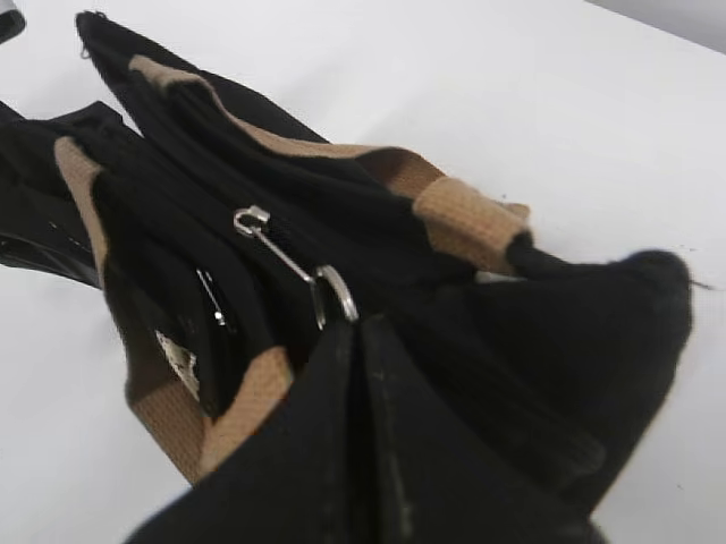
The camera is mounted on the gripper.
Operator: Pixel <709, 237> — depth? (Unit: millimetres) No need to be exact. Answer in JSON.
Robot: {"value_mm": 295}
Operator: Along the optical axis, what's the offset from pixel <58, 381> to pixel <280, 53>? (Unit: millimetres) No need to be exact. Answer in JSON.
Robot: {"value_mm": 83}
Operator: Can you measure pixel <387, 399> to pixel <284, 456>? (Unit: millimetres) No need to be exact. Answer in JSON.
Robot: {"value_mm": 20}
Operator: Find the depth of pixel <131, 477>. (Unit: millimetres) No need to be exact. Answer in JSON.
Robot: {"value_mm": 327}
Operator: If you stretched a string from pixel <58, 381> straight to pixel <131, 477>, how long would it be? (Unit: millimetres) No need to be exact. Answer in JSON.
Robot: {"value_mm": 92}
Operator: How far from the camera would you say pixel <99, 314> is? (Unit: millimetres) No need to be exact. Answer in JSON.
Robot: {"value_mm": 388}
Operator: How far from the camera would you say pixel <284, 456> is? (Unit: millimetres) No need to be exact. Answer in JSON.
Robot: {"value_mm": 72}
